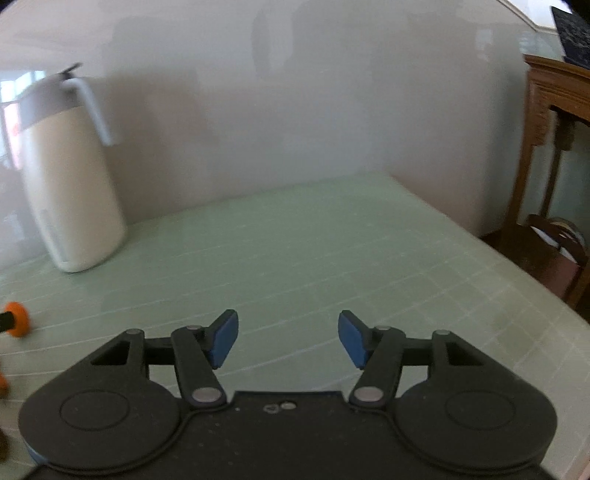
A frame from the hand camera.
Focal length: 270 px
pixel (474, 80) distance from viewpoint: 465 mm
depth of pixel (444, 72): 438 mm
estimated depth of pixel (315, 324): 217 mm
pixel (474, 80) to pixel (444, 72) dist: 122 mm
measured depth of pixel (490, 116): 530 mm
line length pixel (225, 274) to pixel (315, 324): 113 mm
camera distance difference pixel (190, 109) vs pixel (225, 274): 82 mm
